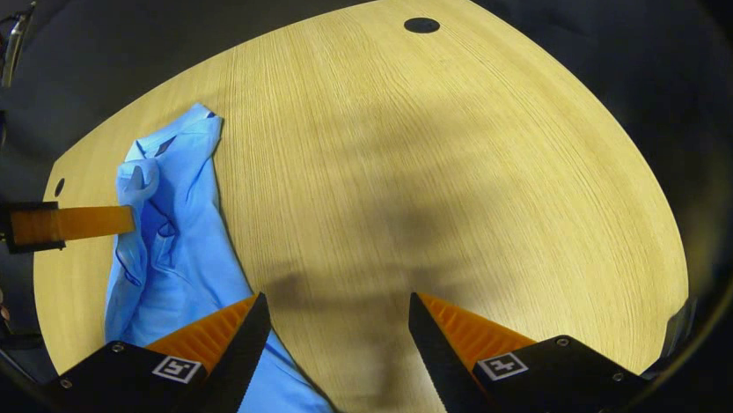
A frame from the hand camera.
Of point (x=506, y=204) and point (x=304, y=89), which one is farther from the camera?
point (x=304, y=89)
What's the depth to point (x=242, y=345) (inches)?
approx. 4.0 inches
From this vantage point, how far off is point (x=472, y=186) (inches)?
approx. 8.7 inches
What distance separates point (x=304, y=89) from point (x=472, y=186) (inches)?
approx. 9.1 inches
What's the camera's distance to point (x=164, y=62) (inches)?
approx. 14.0 inches
